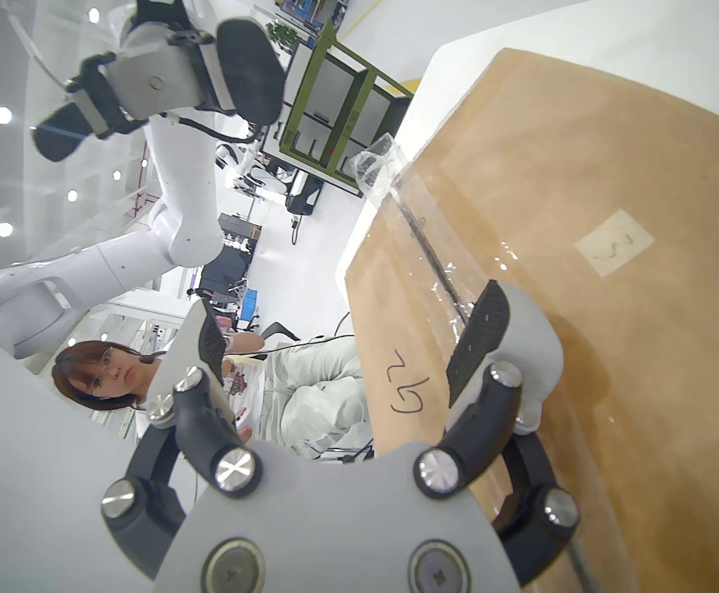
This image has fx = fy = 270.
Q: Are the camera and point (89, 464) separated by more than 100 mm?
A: Yes
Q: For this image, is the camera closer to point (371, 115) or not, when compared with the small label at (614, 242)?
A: No
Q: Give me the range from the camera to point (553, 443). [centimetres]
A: Maybe 10 cm.
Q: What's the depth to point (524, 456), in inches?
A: Estimated at 3 in.
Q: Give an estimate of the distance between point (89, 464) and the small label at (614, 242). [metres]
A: Around 0.46 m.
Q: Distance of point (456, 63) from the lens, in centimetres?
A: Roughly 48 cm from the viewpoint.
